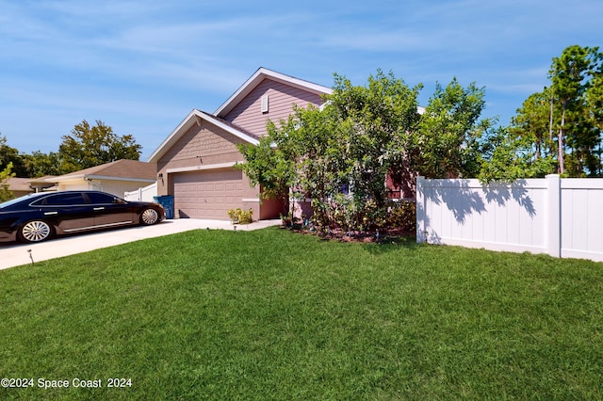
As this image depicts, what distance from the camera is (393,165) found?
8.32 meters

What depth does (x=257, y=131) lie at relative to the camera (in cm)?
1358

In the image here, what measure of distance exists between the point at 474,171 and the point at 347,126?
131 inches

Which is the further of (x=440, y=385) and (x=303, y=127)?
(x=303, y=127)

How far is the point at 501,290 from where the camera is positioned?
3984 millimetres

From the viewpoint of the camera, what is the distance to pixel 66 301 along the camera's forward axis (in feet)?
14.4

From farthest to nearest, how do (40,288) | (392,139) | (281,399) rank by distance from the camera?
(392,139) > (40,288) > (281,399)

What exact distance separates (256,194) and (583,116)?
1643 centimetres

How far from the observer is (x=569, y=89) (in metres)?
13.4

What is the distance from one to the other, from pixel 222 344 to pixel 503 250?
5.55 metres

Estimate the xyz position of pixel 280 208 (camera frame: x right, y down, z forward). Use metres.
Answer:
(-0.89, 0.34, 11.77)

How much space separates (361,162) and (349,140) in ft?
2.01

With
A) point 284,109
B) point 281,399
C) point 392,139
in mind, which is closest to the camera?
point 281,399

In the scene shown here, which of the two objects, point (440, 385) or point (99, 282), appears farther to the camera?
point (99, 282)

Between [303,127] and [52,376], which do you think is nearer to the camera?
[52,376]

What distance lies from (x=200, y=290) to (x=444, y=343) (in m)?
3.52

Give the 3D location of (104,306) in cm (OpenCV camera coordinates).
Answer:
(-293, 158, 416)

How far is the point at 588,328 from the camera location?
10.1 ft

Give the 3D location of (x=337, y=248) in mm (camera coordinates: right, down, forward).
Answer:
(827, 1085, 6387)

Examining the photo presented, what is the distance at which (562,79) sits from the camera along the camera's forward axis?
13633 millimetres

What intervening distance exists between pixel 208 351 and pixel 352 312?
71.1 inches

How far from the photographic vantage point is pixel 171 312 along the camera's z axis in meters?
3.87

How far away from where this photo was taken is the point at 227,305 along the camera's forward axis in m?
3.99
